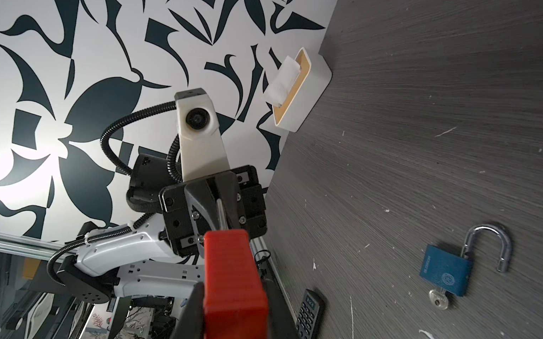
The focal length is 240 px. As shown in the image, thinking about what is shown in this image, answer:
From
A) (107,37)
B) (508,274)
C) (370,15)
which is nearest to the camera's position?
(508,274)

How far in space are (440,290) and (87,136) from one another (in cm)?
79.5

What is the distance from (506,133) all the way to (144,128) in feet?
2.344

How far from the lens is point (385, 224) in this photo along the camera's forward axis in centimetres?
36.4

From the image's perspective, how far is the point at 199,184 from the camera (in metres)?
0.202

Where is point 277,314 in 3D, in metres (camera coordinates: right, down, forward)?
(0.001, 0.042, 0.076)

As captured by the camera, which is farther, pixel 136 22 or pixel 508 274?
pixel 136 22

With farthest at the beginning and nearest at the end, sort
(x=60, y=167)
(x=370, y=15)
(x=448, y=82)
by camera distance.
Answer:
(x=60, y=167), (x=370, y=15), (x=448, y=82)

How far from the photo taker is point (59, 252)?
0.355 metres

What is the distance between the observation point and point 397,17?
44.3cm

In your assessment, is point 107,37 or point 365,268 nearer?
point 365,268

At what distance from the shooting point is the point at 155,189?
0.272 m

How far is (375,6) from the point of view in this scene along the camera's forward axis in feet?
1.661

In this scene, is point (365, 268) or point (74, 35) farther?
point (74, 35)

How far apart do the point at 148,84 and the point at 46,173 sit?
1.265 feet

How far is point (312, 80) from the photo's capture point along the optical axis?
0.574m

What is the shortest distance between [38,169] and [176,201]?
692 millimetres

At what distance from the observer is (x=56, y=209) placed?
0.637 meters

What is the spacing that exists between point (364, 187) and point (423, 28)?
0.240 metres

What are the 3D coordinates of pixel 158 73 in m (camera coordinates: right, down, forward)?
(-0.322, -0.253, 0.621)

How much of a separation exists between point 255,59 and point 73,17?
486 mm

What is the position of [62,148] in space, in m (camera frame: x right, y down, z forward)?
(-0.595, -0.056, 0.592)

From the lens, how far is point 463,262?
0.873ft
